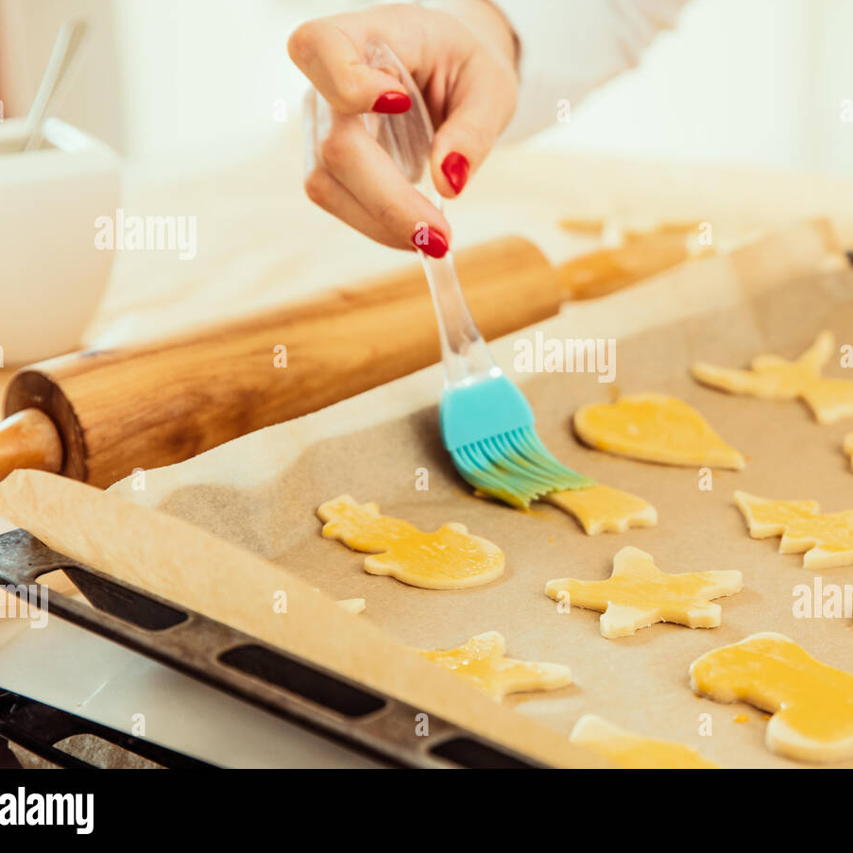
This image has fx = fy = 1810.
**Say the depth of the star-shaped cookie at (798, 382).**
~66.8 cm

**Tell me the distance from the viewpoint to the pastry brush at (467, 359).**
~59.0 cm

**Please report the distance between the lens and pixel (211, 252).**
~80.5 cm

